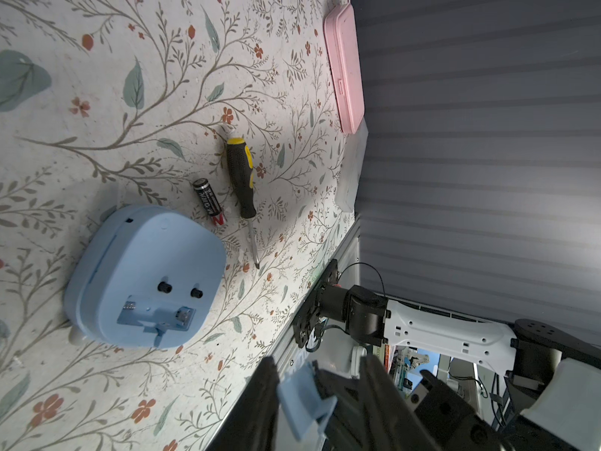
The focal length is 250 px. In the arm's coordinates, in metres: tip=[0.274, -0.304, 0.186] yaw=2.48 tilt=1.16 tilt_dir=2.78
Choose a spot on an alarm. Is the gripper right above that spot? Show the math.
Alarm: pixel (143, 273)
Going straight down, the gripper lands at: (115, 299)
Gap right in the picture ≈ 0.017 m
Gap up in the picture ≈ 0.009 m
Picture right, in the arm's axes = (cos(yaw), sin(yaw)) = (cos(2.48), sin(2.48)) = (-0.789, 0.614)
Picture up, in the arm's axes = (-sin(yaw), cos(yaw)) = (-0.614, -0.789)
Move = gap right × picture right + gap up × picture up = 0.017 × (-0.789, 0.614) + 0.009 × (-0.614, -0.789) = (-0.019, 0.003) m
Goal = tip + move = (0.274, -0.304) + (-0.019, 0.003) = (0.255, -0.301) m
Length of the move = √((-0.019)² + 0.003²) = 0.019 m
Lined up (within 0.02 m)? 0.019 < 0.02, so yes
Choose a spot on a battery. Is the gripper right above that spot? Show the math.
Battery: pixel (209, 202)
Going straight down, the gripper lands at: (115, 299)
Gap right in the picture ≈ 0.097 m
Gap up in the picture ≈ 0.044 m
Picture right, in the arm's axes = (cos(yaw), sin(yaw)) = (cos(2.48), sin(2.48)) = (-0.789, 0.614)
Picture up, in the arm's axes = (-sin(yaw), cos(yaw)) = (-0.614, -0.789)
Move = gap right × picture right + gap up × picture up = 0.097 × (-0.789, 0.614) + 0.044 × (-0.614, -0.789) = (-0.104, 0.025) m
Goal = tip + move = (0.274, -0.304) + (-0.104, 0.025) = (0.170, -0.279) m
Length of the move = √((-0.104)² + 0.025²) = 0.107 m
Lined up (within 0.02 m)? 0.107 ≥ 0.02, so no
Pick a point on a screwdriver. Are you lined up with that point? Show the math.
Screwdriver: pixel (243, 187)
Going straight down, the gripper lands at: (115, 299)
Gap right in the picture ≈ 0.136 m
Gap up in the picture ≈ 0.054 m
Picture right, in the arm's axes = (cos(yaw), sin(yaw)) = (cos(2.48), sin(2.48)) = (-0.789, 0.614)
Picture up, in the arm's axes = (-sin(yaw), cos(yaw)) = (-0.614, -0.789)
Move = gap right × picture right + gap up × picture up = 0.136 × (-0.789, 0.614) + 0.054 × (-0.614, -0.789) = (-0.140, 0.041) m
Goal = tip + move = (0.274, -0.304) + (-0.140, 0.041) = (0.134, -0.263) m
Length of the move = √((-0.140)² + 0.041²) = 0.146 m
Lined up (within 0.02 m)? 0.146 ≥ 0.02, so no
